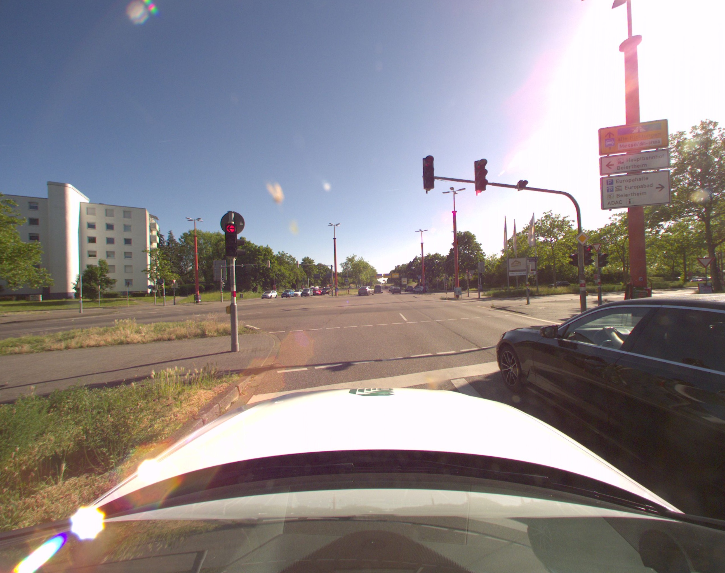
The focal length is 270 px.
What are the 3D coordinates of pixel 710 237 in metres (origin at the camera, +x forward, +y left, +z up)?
(22.77, -28.80, 3.91)

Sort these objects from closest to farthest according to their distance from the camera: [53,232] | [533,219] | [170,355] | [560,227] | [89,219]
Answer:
[170,355] → [533,219] → [560,227] → [53,232] → [89,219]

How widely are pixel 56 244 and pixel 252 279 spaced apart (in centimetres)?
3334

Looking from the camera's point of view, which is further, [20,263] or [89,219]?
[89,219]

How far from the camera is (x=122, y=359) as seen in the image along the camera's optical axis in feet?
20.7

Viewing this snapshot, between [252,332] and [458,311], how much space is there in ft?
36.7

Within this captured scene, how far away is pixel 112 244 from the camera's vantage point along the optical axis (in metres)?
54.4

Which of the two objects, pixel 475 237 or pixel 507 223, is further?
pixel 475 237

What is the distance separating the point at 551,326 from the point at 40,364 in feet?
33.1

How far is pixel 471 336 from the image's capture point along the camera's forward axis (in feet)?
26.8

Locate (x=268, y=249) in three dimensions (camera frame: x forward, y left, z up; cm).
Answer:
(6644, 2416, 855)

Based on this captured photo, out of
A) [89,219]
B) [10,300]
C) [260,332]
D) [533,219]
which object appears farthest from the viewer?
[89,219]

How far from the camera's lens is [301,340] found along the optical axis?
8019 millimetres

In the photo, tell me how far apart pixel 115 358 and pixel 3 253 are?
155ft

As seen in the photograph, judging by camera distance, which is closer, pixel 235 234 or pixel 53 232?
pixel 235 234

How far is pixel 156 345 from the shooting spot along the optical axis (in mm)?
7874

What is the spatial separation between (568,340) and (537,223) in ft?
135

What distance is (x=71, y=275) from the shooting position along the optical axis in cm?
4842

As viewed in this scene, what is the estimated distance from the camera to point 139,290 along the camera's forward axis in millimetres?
56230

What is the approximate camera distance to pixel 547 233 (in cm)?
3553

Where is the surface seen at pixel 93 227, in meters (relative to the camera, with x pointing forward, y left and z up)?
(55.58, 56.06, 11.66)

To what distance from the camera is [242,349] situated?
6926 mm

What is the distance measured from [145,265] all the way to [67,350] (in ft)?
205
